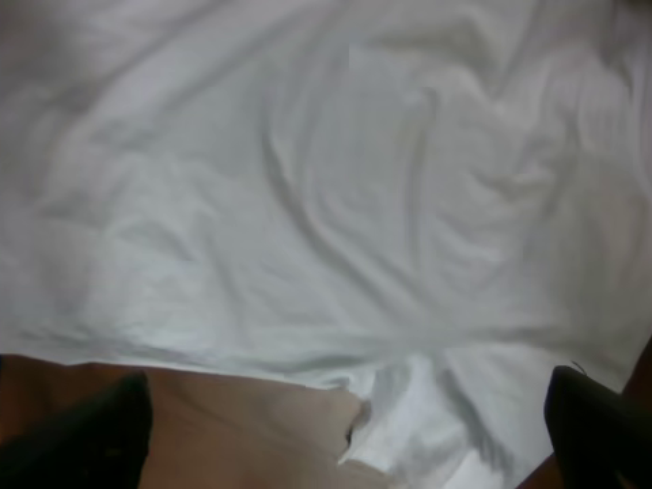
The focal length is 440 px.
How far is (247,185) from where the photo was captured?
389mm

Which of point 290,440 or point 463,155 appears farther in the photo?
point 290,440

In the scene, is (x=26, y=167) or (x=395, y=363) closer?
(x=395, y=363)

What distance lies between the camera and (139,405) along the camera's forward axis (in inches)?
3.61

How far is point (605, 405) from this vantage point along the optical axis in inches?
2.87

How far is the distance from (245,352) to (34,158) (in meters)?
0.28

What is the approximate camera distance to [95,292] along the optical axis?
45.2 cm

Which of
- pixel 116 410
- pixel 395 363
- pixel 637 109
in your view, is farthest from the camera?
pixel 395 363

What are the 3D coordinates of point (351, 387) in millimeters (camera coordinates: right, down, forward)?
(23, 128, 394)

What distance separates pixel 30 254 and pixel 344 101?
360mm

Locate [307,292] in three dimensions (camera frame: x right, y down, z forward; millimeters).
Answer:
(-16, 43, 394)

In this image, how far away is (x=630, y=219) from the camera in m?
0.32

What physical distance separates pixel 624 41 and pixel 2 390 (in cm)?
69.0

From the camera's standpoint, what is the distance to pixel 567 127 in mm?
317

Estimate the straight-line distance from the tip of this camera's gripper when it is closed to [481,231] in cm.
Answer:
28.2

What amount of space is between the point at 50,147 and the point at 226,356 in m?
0.26

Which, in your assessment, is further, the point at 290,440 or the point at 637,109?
the point at 290,440

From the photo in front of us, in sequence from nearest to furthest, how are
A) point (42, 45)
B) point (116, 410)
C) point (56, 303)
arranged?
point (116, 410) → point (42, 45) → point (56, 303)

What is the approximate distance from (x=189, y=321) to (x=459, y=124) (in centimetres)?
30.3

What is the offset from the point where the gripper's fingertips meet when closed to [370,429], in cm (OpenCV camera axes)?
(3.6, 13.2, 29.9)

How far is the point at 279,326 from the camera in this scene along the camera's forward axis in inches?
16.01

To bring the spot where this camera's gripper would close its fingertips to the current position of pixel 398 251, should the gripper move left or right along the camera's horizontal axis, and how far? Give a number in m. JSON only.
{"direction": "right", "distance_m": 0.057}

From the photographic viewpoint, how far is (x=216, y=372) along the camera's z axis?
433 mm

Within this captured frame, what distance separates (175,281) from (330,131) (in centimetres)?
20.5

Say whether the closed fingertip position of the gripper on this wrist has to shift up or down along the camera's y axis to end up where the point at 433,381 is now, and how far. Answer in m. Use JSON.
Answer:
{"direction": "down", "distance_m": 0.083}

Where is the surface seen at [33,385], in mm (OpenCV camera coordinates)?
(-325, 156, 500)

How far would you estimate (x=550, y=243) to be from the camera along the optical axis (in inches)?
13.16
